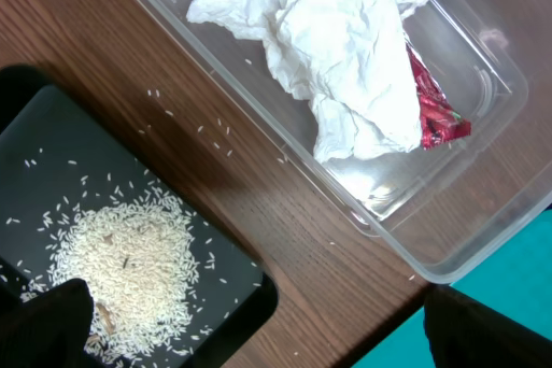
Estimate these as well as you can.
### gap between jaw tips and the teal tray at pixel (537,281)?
My estimate: 354 mm.

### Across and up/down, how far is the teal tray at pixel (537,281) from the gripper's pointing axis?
It's 260 mm to the right and 160 mm down in the gripper's frame.

